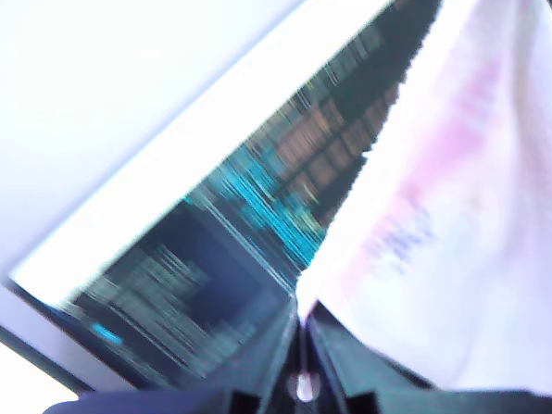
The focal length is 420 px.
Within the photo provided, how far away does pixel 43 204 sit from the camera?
0.816 ft

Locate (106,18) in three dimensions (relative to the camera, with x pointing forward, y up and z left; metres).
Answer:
(0.238, 0.104, 0.094)

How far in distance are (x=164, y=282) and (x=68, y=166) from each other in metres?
0.095

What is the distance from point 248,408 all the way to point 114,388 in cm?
26.9

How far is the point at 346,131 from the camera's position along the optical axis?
301mm

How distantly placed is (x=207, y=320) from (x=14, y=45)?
203 mm

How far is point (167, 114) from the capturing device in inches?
10.44

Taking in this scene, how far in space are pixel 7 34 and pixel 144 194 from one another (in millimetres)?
108

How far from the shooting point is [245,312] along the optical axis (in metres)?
0.309

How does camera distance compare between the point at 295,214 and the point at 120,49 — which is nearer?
the point at 120,49

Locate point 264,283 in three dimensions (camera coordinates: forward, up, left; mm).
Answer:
(309, -57, 9)

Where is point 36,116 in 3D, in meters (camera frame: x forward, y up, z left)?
(0.237, 0.050, 0.131)

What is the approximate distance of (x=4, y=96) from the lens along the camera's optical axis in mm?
230

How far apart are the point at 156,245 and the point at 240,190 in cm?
6.6

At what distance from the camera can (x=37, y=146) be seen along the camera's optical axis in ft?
0.789

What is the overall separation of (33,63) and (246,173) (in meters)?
0.134

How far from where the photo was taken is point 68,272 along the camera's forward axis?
263mm

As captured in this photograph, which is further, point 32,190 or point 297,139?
point 297,139

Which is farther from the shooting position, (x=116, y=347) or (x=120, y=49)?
(x=116, y=347)

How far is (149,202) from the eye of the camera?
26.9 centimetres

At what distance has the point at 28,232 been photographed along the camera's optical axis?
0.250 meters
